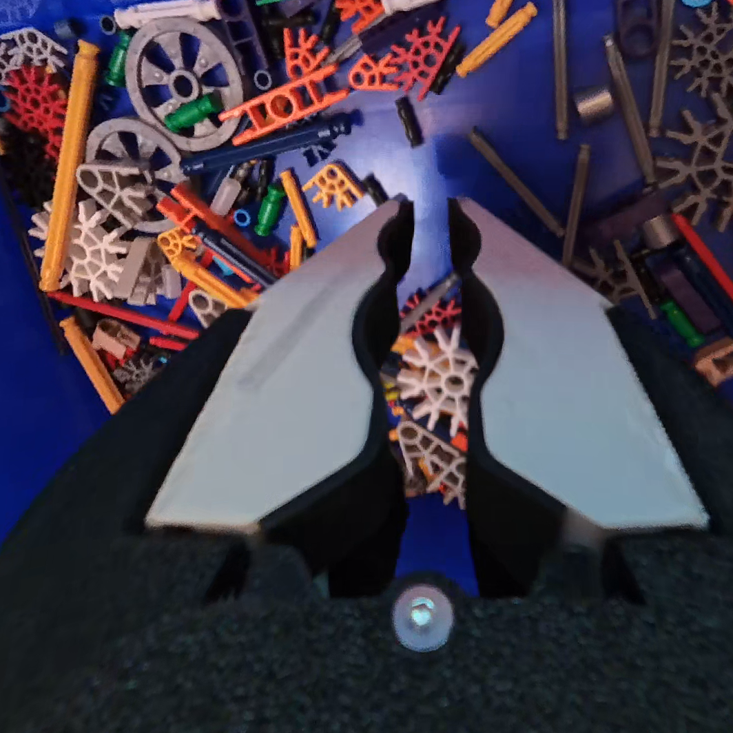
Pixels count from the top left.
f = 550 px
### Estimate the camera's range to point <504, 94>. Use cm. Just the number.
14.0

### Tell me how far into the scene point <215, 433> sits, measured from the camera. Use cm. Just the number.
8.0

### Depth reading at point <695, 510>? Use cm. Just the number.
6.4

### Next: depth of point <689, 357> minus depth of point <91, 527>. Use cm. Just the number.
9.2

### How far away does point <426, 348> sit from the point where this was shot? Use cm. Just the number.
18.0

### From this vantage point, how far off is point <34, 135>? Use cm. Just the number.
18.8

### What distance is there between point <504, 94> and point <695, 510>? Use cm. Just the number.
11.9

